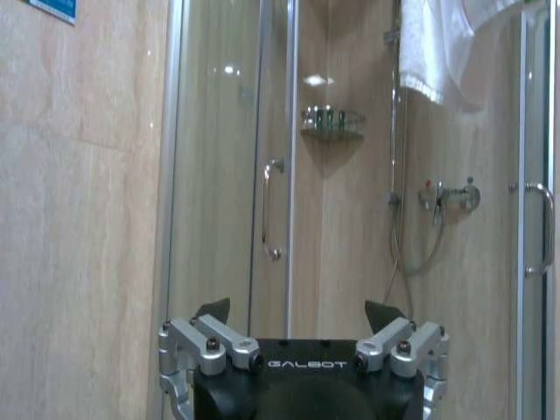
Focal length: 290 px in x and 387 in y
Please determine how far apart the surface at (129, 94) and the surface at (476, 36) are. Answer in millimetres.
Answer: 801 mm.
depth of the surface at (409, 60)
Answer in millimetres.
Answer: 525 mm.
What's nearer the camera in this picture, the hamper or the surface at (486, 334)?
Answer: Can't see any hamper.
